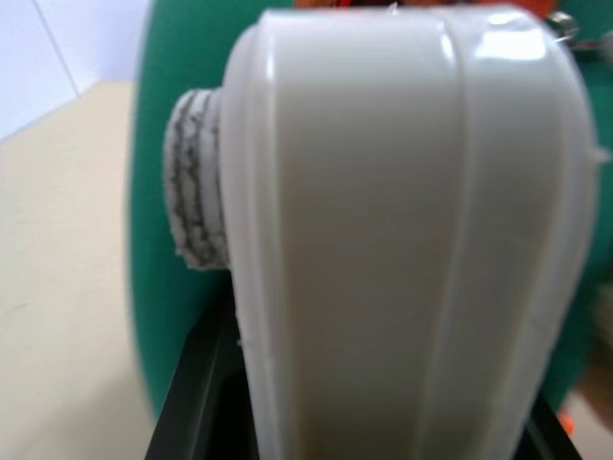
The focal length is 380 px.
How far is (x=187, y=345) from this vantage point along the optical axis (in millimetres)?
64

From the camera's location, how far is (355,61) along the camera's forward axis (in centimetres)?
4.5

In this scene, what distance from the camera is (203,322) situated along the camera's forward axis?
0.067 m

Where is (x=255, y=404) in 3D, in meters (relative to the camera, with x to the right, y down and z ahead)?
(-0.008, 0.026, 0.056)

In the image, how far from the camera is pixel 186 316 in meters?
0.069

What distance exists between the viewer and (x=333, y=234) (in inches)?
1.85

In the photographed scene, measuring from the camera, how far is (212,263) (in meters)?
0.058

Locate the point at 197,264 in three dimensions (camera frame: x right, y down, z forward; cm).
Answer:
(-1.7, 0.5, 5.8)

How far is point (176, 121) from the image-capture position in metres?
0.055

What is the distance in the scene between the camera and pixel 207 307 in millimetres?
69

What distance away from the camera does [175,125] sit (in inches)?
2.15
